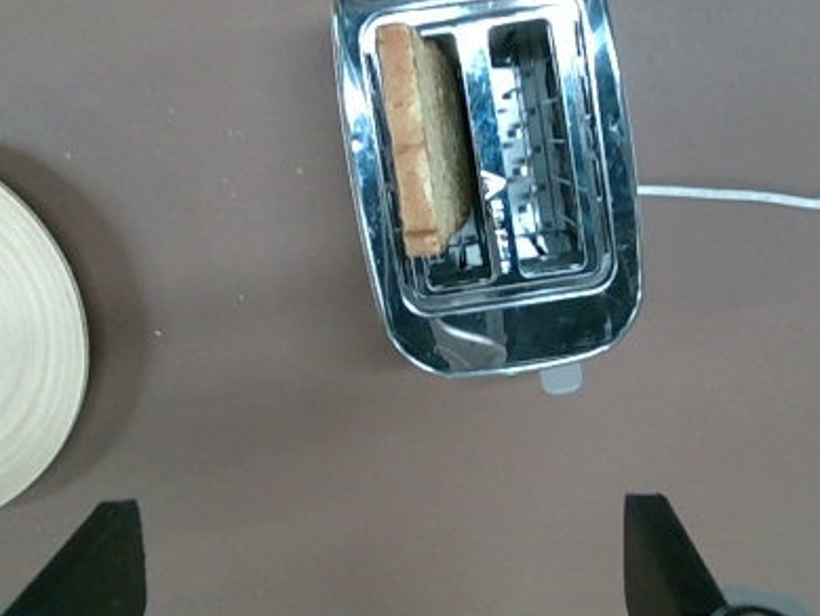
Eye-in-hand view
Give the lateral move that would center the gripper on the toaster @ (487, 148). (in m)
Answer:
0.04 right
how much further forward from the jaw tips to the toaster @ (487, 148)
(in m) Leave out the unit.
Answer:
0.30
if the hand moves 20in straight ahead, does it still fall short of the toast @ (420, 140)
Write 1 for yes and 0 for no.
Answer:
0
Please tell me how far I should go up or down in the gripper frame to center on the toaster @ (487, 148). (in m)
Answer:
0.06 up
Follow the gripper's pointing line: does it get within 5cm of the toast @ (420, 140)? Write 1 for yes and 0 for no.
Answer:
0
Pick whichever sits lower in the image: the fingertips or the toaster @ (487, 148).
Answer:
the fingertips
